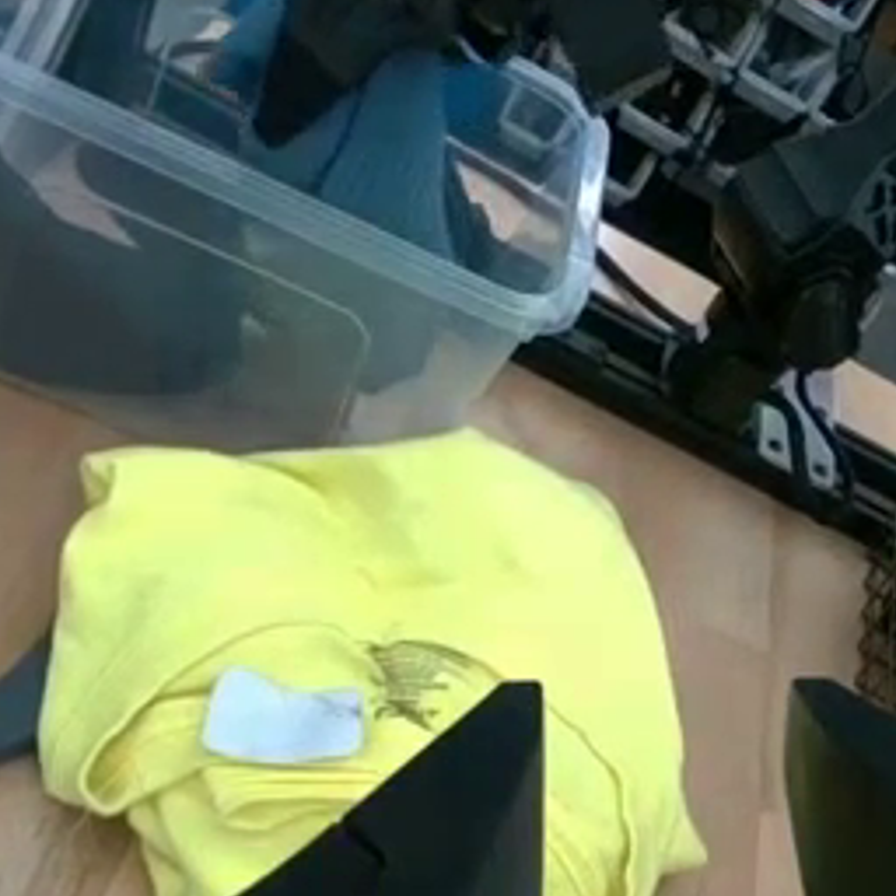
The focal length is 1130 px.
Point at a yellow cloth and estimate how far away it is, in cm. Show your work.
Location: (411, 572)
Endpoints: (50, 669), (672, 703)
Span in the image = √((672 - 50)² + (703 - 669)²) = 623 px
Real span ≈ 21.9 cm
Depth = focal length × real span / span in the image = 1130 × 21.9 / 623 = 39.7 cm
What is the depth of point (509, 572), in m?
0.429
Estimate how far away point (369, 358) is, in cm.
42.6
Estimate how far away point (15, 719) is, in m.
0.364
